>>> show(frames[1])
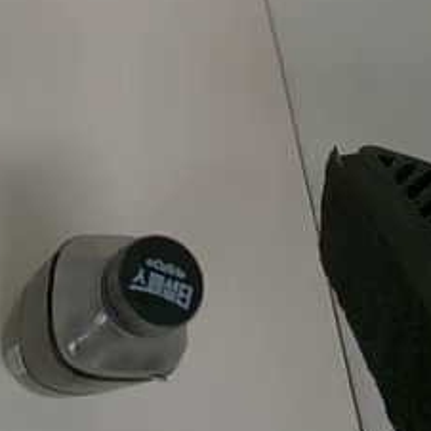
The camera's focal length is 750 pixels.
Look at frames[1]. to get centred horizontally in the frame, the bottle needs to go right.
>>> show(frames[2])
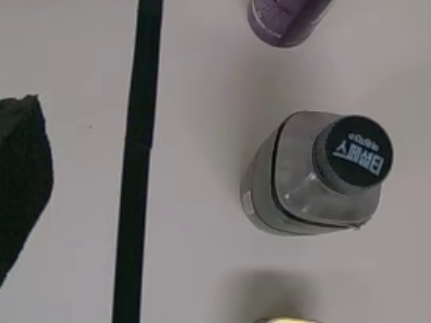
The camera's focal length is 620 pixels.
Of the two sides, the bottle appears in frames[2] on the right.
